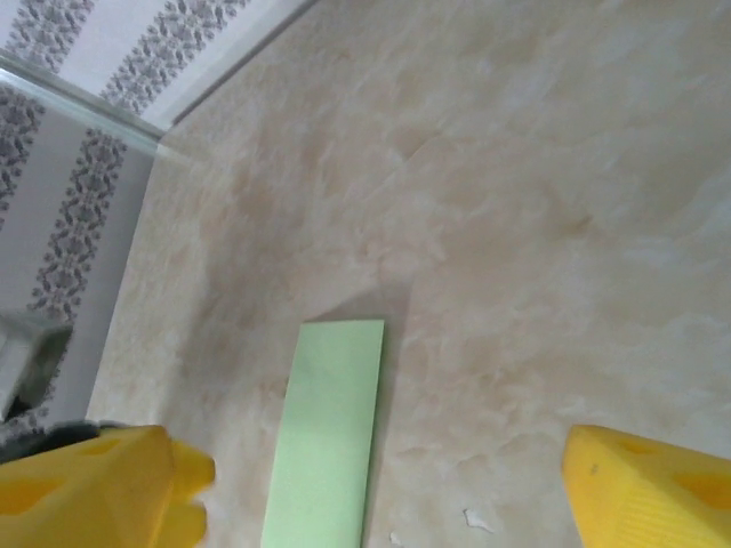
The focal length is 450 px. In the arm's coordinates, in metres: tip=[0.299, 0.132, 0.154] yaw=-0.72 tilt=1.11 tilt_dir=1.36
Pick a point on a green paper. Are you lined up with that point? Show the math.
Green paper: pixel (315, 505)
Where the gripper would land, going straight down: (605, 468)
Offset right in the picture ≈ -0.185 m
Offset up in the picture ≈ -0.016 m
Picture right, in the arm's axes = (cos(yaw), sin(yaw)) = (cos(-0.72), sin(-0.72)) = (0.752, -0.659)
Picture up, in the arm's axes = (-sin(yaw), cos(yaw)) = (0.659, 0.752)
Move = offset right * picture right + offset up * picture up = -0.185 * (0.752, -0.659) + (-0.016) * (0.659, 0.752) = (-0.150, 0.110) m
New position = tip + move = (0.299, 0.132) + (-0.150, 0.110) = (0.149, 0.242) m
Length of the move = sqrt((-0.150)^2 + 0.110^2) = 0.186 m
Lined up (within 0.02 m)? 0.186 >= 0.02, so no
